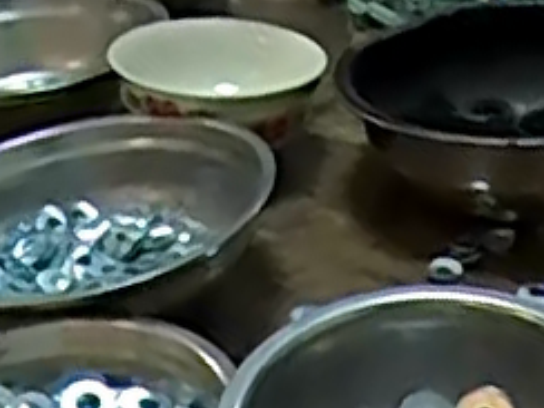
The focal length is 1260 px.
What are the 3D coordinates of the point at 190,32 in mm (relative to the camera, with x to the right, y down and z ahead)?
(-56, -120, 893)

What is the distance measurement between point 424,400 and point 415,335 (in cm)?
3.3

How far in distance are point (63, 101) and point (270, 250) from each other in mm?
209

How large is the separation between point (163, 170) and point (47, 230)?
0.264 feet

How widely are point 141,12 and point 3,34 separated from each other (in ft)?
0.353

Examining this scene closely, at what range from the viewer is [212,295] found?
710 mm

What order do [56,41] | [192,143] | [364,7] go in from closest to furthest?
[192,143] < [56,41] < [364,7]

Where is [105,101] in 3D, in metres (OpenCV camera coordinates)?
(-0.114, -0.071, 0.886)

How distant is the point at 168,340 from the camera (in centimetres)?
60.6

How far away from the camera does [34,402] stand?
1.958ft

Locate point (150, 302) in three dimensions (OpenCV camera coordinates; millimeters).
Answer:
(-65, 53, 689)

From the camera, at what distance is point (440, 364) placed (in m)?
0.597

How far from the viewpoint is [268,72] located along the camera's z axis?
883 millimetres

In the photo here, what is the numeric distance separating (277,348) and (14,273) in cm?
26.2

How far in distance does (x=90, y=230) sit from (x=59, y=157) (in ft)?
0.161

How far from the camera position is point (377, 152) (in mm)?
802

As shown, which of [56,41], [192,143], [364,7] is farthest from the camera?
[364,7]

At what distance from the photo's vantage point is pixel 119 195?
0.813 metres

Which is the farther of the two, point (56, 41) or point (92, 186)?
point (56, 41)

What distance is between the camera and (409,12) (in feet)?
3.492

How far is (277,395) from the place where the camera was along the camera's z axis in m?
0.557

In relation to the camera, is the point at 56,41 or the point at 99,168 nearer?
the point at 99,168

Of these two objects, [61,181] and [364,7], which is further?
[364,7]
